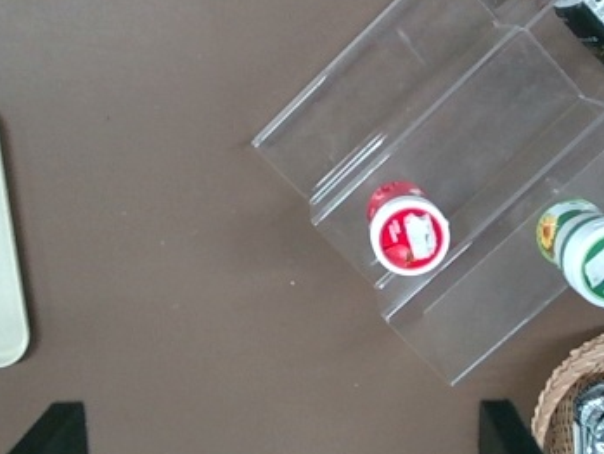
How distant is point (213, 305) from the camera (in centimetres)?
65.7

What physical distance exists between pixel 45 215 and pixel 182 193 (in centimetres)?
12.9

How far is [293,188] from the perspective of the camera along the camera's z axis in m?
0.627

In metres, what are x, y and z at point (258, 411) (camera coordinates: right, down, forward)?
(-0.041, 0.177, 0.681)

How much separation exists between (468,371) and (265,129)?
28.8 cm

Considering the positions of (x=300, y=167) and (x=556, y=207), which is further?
(x=300, y=167)

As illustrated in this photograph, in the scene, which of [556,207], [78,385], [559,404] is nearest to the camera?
[556,207]

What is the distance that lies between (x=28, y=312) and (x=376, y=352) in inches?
12.98

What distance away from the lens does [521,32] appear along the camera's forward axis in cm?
55.3

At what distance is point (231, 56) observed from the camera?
0.599 m

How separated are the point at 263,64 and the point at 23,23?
214 millimetres

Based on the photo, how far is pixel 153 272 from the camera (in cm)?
65.4

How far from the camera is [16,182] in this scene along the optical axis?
25.15 inches

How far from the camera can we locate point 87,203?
64.1 centimetres

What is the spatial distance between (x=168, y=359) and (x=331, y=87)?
0.301 metres

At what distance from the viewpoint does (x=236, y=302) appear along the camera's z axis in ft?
2.148

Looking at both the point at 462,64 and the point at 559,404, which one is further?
the point at 559,404

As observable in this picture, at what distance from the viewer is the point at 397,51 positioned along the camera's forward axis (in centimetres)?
58.7

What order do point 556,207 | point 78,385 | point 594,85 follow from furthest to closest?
point 78,385, point 594,85, point 556,207

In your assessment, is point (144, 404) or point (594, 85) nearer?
point (594, 85)

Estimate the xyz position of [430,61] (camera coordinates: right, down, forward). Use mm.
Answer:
(112, -145, 589)

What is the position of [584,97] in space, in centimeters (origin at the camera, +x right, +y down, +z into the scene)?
(24.8, -11.3, 58.9)

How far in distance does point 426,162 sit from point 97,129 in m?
0.297
